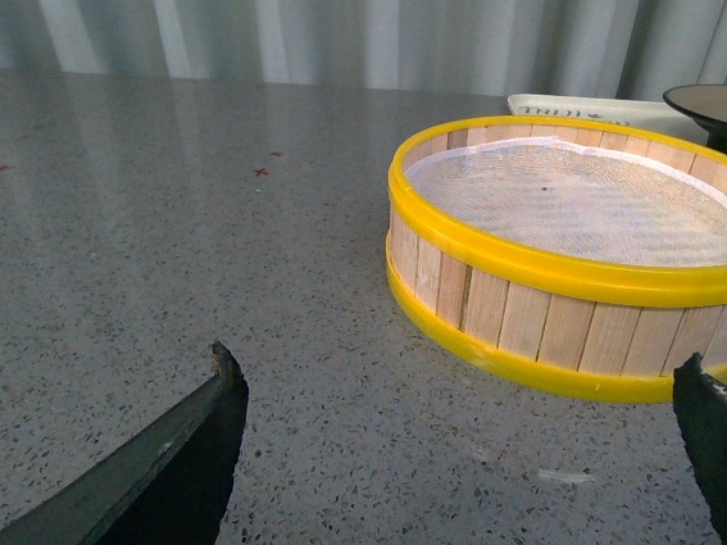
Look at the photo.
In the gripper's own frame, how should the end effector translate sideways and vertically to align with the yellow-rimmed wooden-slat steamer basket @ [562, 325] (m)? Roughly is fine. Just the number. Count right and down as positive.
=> [0.05, 0.05]
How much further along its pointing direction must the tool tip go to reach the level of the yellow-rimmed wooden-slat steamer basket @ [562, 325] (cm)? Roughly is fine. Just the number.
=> 9
